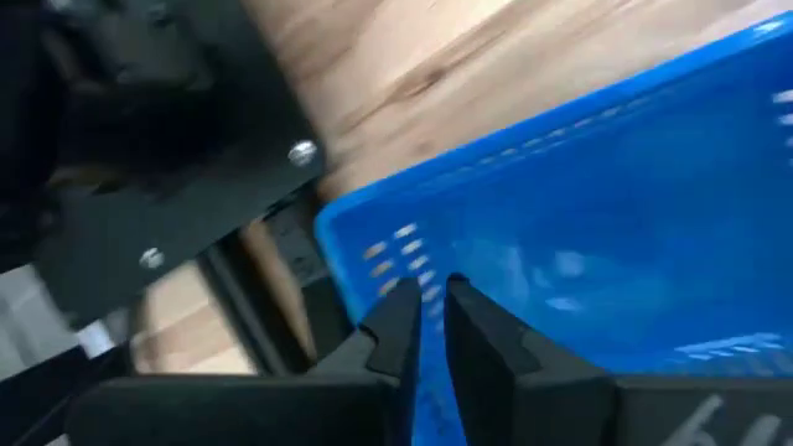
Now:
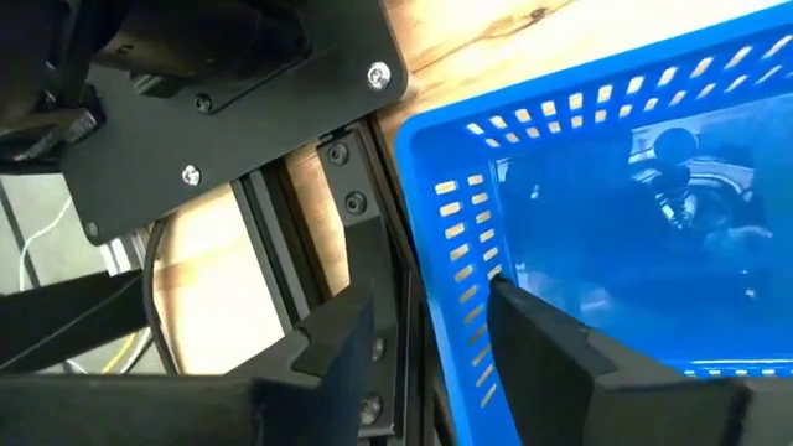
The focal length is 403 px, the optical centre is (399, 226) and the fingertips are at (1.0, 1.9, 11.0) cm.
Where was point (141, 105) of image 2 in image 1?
[95, 203]
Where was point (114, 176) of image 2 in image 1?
[81, 268]
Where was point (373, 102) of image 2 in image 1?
[302, 176]
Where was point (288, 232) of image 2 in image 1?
[250, 295]
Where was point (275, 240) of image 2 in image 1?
[239, 304]
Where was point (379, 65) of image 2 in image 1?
[298, 145]
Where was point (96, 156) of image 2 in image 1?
[61, 250]
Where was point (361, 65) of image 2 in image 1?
[285, 146]
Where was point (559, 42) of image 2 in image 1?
[456, 100]
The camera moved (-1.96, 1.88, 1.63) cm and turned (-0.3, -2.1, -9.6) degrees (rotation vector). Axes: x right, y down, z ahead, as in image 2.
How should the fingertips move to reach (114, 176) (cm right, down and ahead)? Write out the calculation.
Same point in image 1: (81, 268)
Lens distortion: small
Corrected for the turn = (81, 268) rotated by (0.3, 2.1, 9.6) degrees = (102, 214)
Shift in y = 214 - 176 = 38 px
Pixels from centre = 214 - 226 = -12 px
Depth = (focal length · move down - pixels from centre · move ahead) / shift = (403 · 1.88 - (-12) · 1.63) / 38 = (757.64 - (-19.56)) / 38 = 777.2 / 38 = 20.5 cm
Right of the camera ≈ -14.7 cm
Down from the camera ≈ -2.6 cm
Offset = (right, down, depth) - fingertips = (-14.7, -2.6, 20.5) - (1.0, 1.9, 11.0) = (-15.7, -4.5, 9.5) cm
Would the fingertips close on that exact spot? no
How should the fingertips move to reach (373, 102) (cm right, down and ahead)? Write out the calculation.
Same point in image 1: (302, 176)
Lens distortion: small
Corrected for the turn = (302, 176) rotated by (0.3, 2.1, 9.6) degrees = (327, 160)
Shift in y = 160 - 102 = 58 px
Pixels from centre = 160 - 226 = -66 px
Depth = (focal length · move down - pixels from centre · move ahead) / shift = (403 · 1.88 - (-66) · 1.63) / 58 = (757.64 - (-107.58)) / 58 = 865.22 / 58 = 14.9 cm
Right of the camera = (x - centre x) · depth / focal length = (373 - 399) · 14.9 / 403 = -1.0 cm
Down from the camera = (y - centre y) · depth / focal length = (102 - 226) · 14.9 / 403 = -4.6 cm
Offset = (right, down, depth) - fingertips = (-1.0, -4.6, 14.9) - (1.0, 1.9, 11.0) = (-2.0, -6.5, 3.9) cm
Would the fingertips close on that exact spot? no
